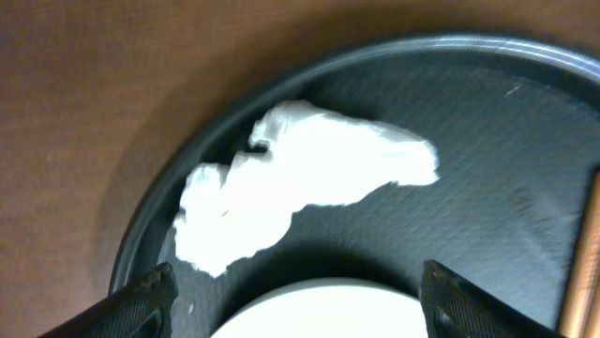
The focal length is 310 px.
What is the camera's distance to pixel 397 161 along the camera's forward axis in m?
0.143

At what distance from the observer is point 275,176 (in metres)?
0.148

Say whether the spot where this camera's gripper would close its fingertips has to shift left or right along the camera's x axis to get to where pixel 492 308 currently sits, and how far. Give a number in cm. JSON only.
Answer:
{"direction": "right", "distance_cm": 4.2}

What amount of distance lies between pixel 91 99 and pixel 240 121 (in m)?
0.086

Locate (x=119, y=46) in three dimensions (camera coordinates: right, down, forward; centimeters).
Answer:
(-9.4, -6.4, 15.7)

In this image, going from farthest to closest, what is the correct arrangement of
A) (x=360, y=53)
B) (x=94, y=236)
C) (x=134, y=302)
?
(x=94, y=236)
(x=360, y=53)
(x=134, y=302)

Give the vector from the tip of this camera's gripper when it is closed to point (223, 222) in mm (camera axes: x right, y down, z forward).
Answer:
(-37, -8, 55)

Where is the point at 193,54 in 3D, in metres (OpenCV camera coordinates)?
(-0.056, -0.060, 0.158)

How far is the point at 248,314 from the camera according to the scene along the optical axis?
17.0 cm

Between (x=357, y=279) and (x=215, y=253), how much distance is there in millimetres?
87

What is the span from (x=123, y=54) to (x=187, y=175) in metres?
0.072

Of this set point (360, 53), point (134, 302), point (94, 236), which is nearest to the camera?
point (134, 302)

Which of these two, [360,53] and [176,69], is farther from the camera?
[176,69]

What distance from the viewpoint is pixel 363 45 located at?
137 millimetres

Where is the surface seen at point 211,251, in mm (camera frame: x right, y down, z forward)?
(-47, 43, 161)

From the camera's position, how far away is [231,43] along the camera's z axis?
15.7 cm

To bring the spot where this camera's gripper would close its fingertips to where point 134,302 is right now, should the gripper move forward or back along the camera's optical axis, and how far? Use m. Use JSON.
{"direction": "back", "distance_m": 0.023}

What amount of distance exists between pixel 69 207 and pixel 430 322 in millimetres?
197

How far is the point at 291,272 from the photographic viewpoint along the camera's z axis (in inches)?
7.25

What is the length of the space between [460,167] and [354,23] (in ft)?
0.318

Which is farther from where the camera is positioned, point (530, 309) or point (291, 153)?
point (530, 309)

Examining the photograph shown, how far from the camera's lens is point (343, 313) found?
0.605ft

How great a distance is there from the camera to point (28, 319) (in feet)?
0.640

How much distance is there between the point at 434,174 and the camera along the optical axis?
0.170 metres

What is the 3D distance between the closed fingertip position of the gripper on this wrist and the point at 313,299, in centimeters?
9.6

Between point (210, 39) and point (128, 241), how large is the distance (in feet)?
0.377
